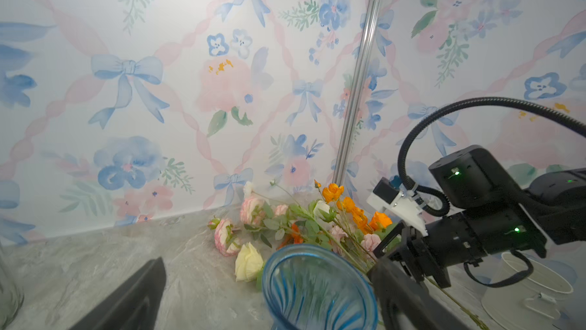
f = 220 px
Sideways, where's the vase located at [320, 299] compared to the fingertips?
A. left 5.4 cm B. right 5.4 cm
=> B
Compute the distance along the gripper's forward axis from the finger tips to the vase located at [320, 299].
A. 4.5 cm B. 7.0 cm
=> B
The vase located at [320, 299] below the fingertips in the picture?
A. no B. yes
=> B
